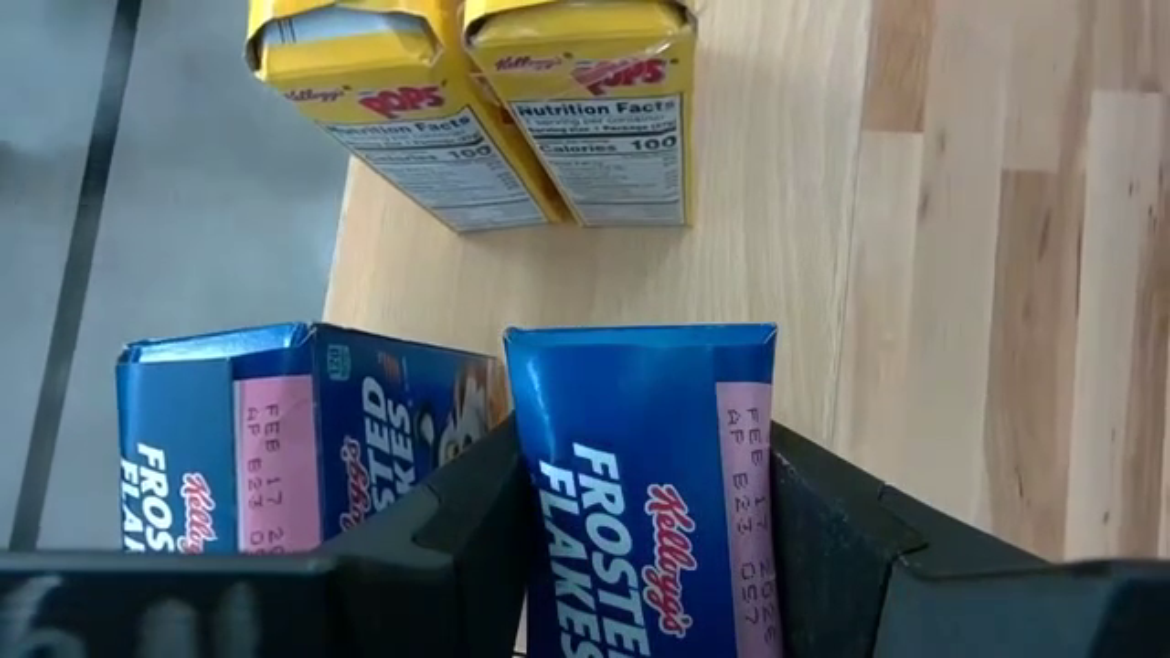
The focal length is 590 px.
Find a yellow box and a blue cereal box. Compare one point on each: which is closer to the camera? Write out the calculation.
Yellow box: at (587, 61), depth ≈ 11.0 cm
Blue cereal box: at (644, 399), depth ≈ 7.9 cm
Depths: 7.9 < 11.0
Answer: blue cereal box
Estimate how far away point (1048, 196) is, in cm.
33.5
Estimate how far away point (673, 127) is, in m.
0.136
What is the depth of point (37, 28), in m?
1.517
